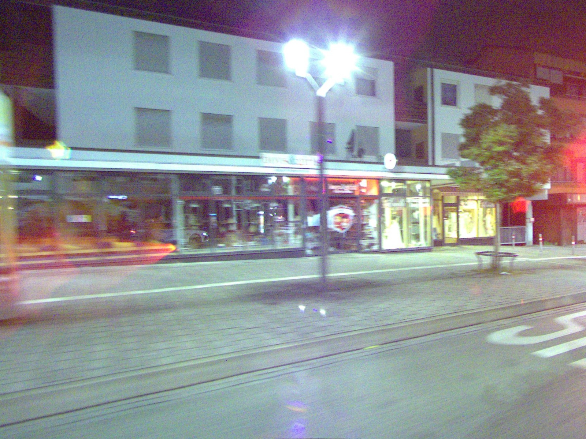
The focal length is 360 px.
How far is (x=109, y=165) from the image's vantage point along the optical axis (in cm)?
1126

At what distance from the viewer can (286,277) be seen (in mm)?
8990

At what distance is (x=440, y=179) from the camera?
684 inches

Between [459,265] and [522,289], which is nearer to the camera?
[522,289]

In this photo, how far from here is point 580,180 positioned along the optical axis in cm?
2529

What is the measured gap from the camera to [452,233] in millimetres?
21450

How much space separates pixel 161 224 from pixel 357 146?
348 inches

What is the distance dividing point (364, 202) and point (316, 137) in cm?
834

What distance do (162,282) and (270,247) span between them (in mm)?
5366

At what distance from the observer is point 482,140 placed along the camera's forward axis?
33.2 feet

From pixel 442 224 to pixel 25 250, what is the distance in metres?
21.2

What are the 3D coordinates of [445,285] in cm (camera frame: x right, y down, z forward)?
(347, 143, 796)

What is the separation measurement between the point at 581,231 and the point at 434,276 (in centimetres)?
2413

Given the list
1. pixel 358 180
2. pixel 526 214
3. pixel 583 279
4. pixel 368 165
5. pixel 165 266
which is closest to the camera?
pixel 583 279

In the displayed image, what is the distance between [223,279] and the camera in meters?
8.68

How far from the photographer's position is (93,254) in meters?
11.5

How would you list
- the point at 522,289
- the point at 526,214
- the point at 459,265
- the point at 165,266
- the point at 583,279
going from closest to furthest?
1. the point at 522,289
2. the point at 583,279
3. the point at 165,266
4. the point at 459,265
5. the point at 526,214

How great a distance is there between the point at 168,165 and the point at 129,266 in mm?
3122

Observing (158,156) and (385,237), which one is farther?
(385,237)

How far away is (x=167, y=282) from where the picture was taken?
8.26 m

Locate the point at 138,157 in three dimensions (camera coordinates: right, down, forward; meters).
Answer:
(-4.59, -1.77, 11.17)

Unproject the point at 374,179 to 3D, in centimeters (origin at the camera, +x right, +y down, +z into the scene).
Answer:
(346, -162, 1502)

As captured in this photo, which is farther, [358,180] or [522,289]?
[358,180]
